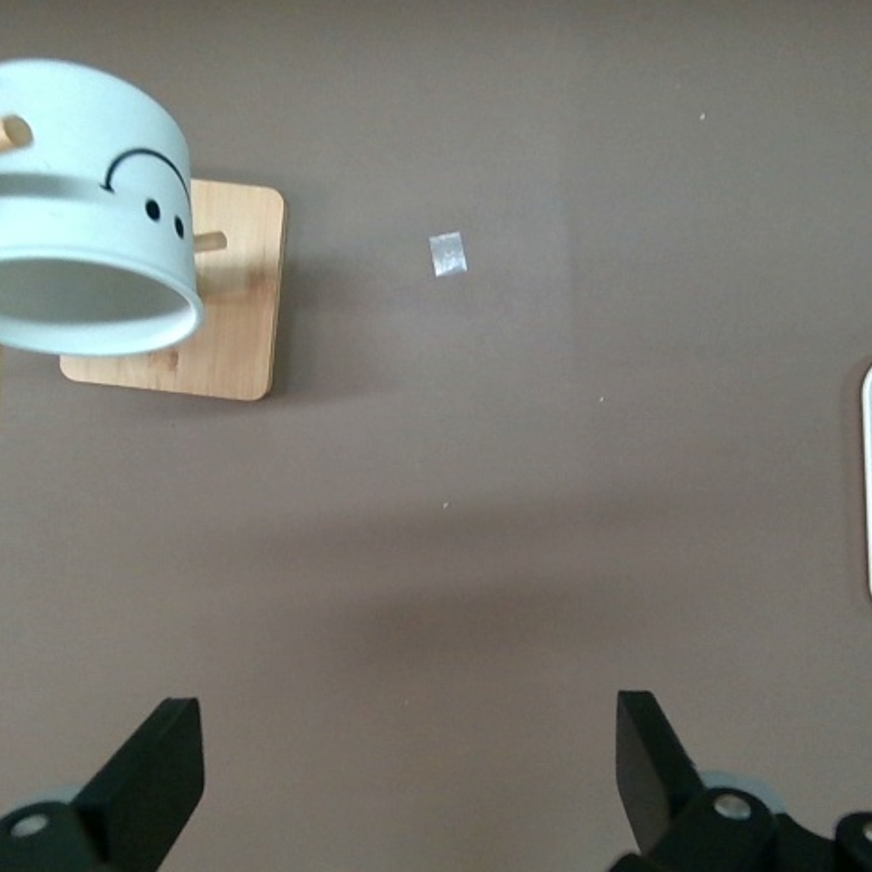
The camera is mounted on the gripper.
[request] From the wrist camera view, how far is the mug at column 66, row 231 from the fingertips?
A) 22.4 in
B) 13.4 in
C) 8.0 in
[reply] C
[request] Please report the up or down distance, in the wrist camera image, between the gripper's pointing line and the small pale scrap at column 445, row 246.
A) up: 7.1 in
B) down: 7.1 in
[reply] A
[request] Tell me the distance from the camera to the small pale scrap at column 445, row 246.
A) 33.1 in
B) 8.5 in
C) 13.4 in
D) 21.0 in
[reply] D
